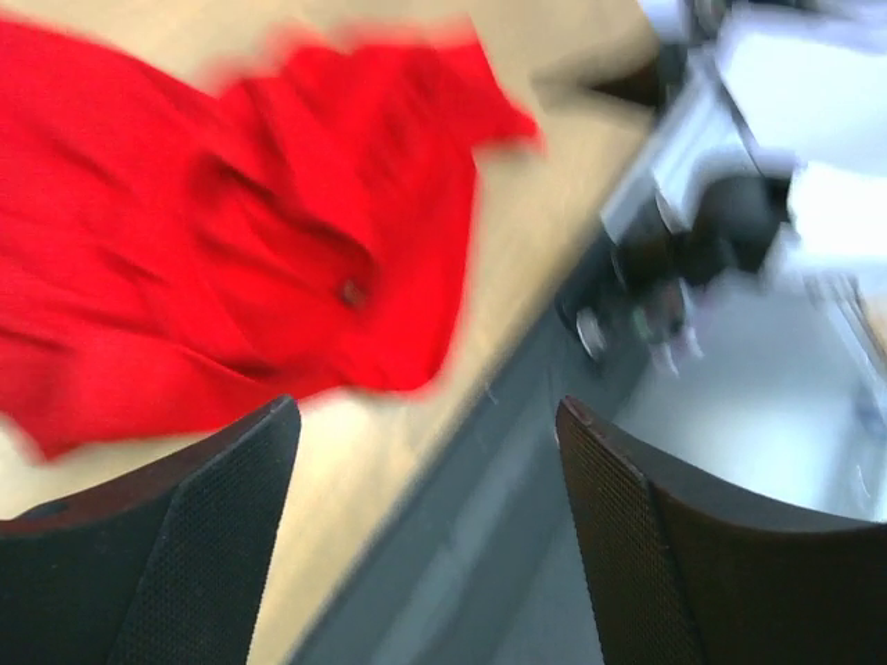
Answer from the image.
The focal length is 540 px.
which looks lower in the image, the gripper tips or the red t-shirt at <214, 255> The gripper tips
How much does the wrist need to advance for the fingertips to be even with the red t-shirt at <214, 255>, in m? 0.138 m
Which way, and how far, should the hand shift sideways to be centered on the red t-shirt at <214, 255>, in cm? Left 11.8 cm
